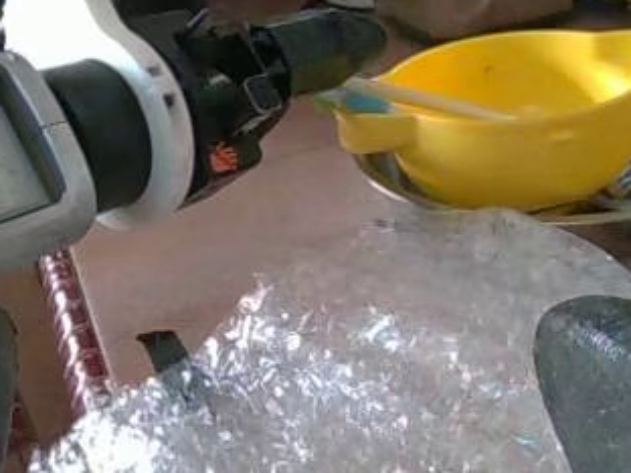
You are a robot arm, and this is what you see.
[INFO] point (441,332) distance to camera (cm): 23.2
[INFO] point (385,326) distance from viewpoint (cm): 23.9
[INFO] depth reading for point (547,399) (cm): 10.0
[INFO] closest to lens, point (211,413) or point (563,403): point (563,403)
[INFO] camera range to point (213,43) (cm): 26.0
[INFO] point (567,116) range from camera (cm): 30.0
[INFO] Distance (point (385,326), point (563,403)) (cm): 14.5
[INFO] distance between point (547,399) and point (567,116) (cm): 21.9
